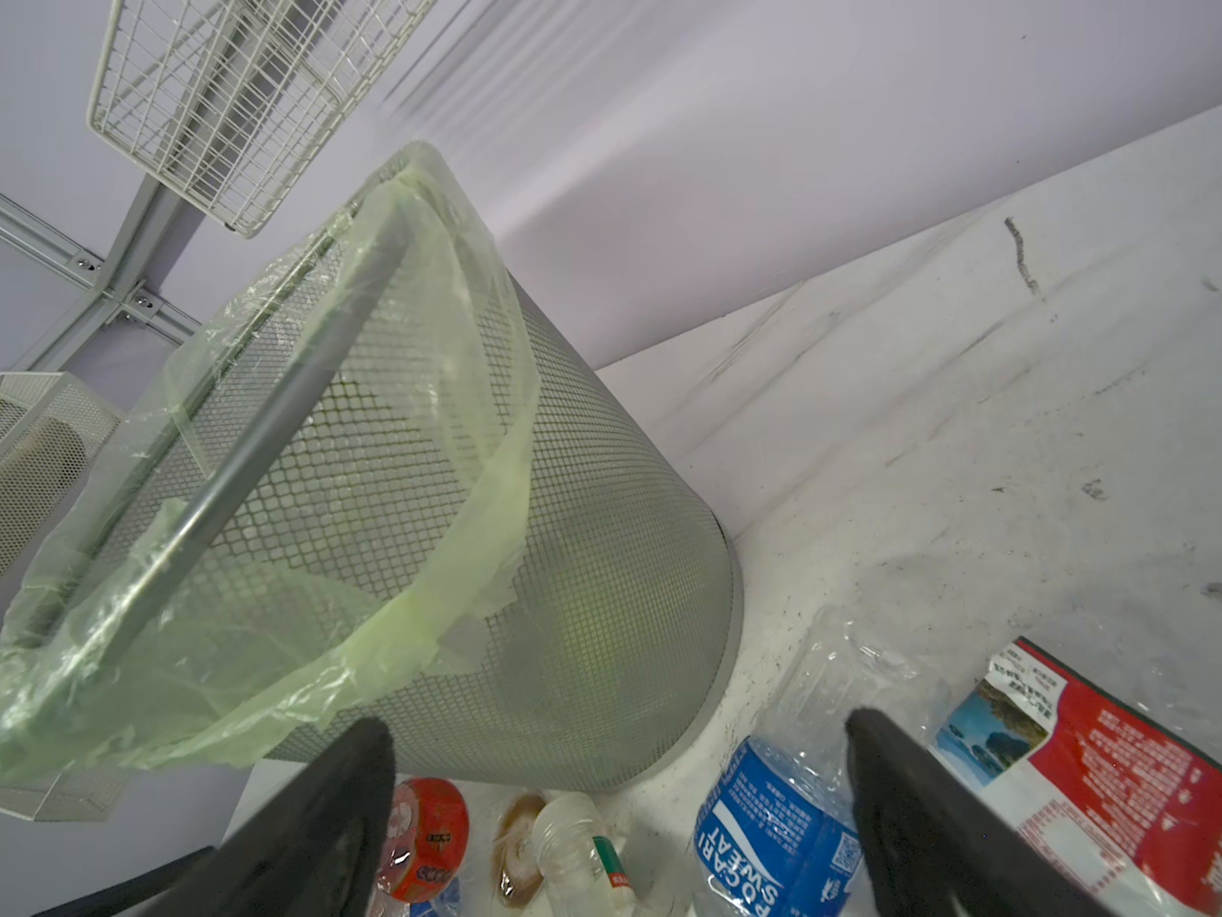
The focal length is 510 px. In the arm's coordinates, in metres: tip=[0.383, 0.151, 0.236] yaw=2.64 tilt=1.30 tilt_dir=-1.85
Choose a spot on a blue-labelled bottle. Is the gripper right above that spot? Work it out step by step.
Blue-labelled bottle: pixel (777, 833)
Going straight down, the gripper lands at: (931, 874)
Error right in the image ≈ -0.040 m
Error up in the image ≈ 0.009 m
Image right, in the arm's axes = (cos(yaw), sin(yaw)) = (cos(2.64), sin(2.64)) = (-0.877, 0.481)
Image up, in the arm's axes = (-sin(yaw), cos(yaw)) = (-0.481, -0.877)
Move = error right × image right + error up × image up = -0.040 × (-0.877, 0.481) + 0.009 × (-0.481, -0.877) = (0.031, -0.027) m
Goal = tip + move = (0.383, 0.151) + (0.031, -0.027) = (0.414, 0.124) m
Length of the move = √(0.031² + (-0.027)²) = 0.041 m
Lined up (within 0.02 m)? 0.041 ≥ 0.02, so no
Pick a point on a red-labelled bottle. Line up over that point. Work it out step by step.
Red-labelled bottle: pixel (1100, 763)
Going straight down, the gripper lands at: (931, 874)
Error right in the image ≈ 0.074 m
Error up in the image ≈ 0.020 m
Image right, in the arm's axes = (cos(yaw), sin(yaw)) = (cos(2.64), sin(2.64)) = (-0.877, 0.481)
Image up, in the arm's axes = (-sin(yaw), cos(yaw)) = (-0.481, -0.877)
Move = error right × image right + error up × image up = 0.074 × (-0.877, 0.481) + 0.020 × (-0.481, -0.877) = (-0.075, 0.018) m
Goal = tip + move = (0.383, 0.151) + (-0.075, 0.018) = (0.308, 0.169) m
Length of the move = √((-0.075)² + 0.018²) = 0.077 m
Lined up already (within 0.02 m)? 0.077 ≥ 0.02, so no
